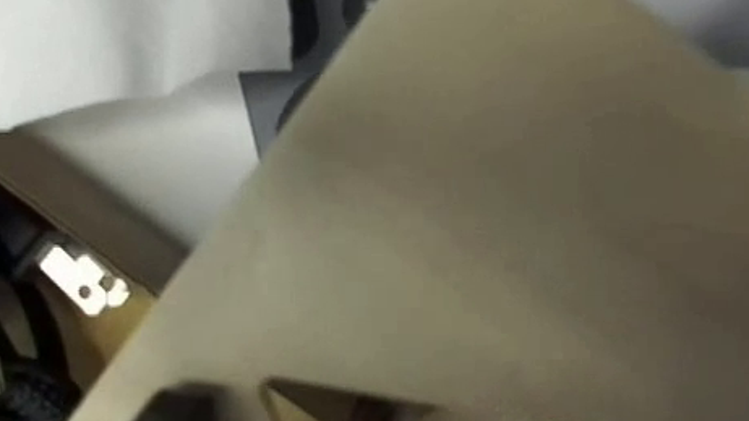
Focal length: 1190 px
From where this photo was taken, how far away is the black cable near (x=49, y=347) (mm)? 275 mm
